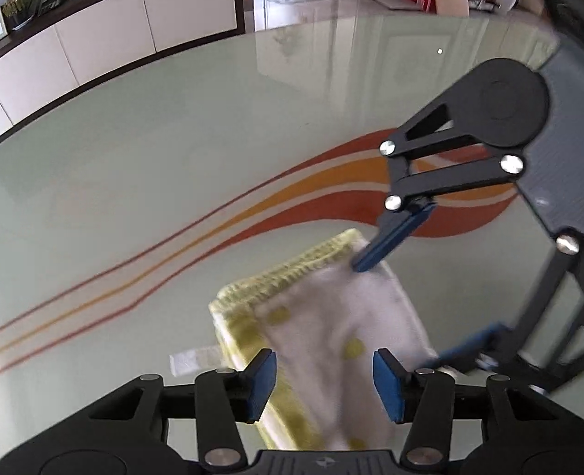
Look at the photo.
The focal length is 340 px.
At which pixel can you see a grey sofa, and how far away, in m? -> I can't see the grey sofa here.
At which pixel can you see a small white label, and how far away, in m? -> (194, 360), 0.245 m
depth of the spot at (100, 88)
Answer in m. Answer in a sentence. -> Its depth is about 0.479 m.
